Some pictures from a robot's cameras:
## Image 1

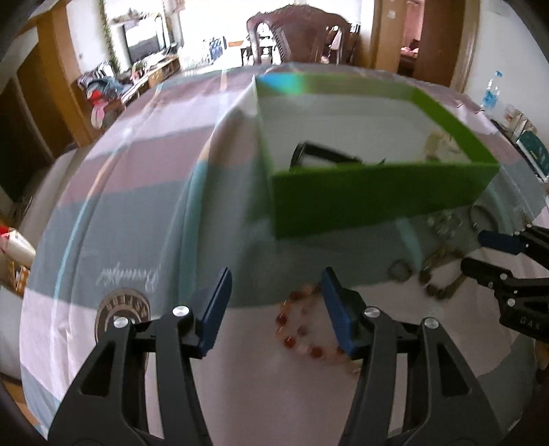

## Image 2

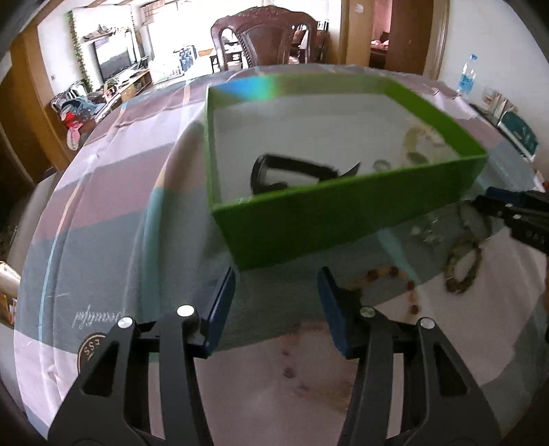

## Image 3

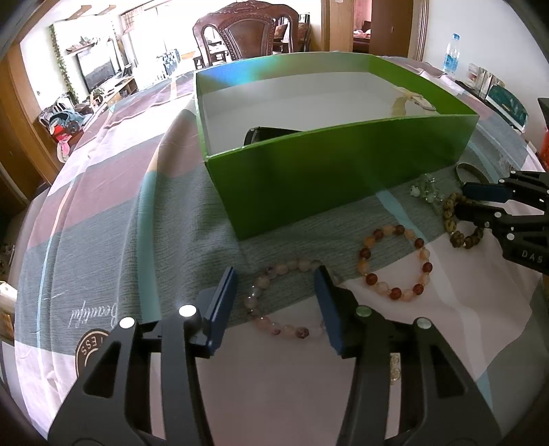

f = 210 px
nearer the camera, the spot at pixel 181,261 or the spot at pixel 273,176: The spot at pixel 273,176
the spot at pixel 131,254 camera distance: 5 in
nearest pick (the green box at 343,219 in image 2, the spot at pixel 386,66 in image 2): The green box at 343,219 in image 2
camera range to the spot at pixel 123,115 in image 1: 15 in
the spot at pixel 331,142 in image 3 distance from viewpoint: 4 in
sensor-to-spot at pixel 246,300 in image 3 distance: 5 in
